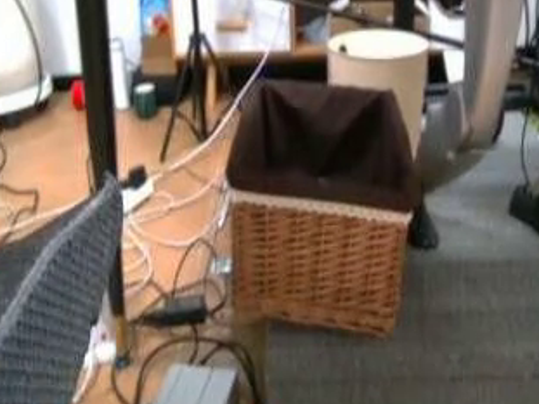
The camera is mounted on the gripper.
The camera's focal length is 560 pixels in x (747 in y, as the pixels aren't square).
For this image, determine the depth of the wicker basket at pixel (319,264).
94.9 cm

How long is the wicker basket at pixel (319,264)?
28.4 cm

